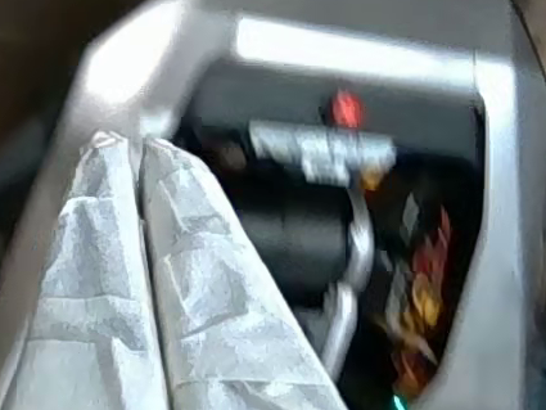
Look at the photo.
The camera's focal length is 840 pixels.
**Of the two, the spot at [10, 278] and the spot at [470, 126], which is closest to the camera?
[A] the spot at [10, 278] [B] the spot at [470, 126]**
A

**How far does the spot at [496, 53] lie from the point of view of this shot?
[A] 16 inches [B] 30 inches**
B

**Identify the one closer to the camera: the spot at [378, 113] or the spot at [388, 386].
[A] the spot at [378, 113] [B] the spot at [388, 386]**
A

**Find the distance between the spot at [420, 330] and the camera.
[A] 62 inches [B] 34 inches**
B

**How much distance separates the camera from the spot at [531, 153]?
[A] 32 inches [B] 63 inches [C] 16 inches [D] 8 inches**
A

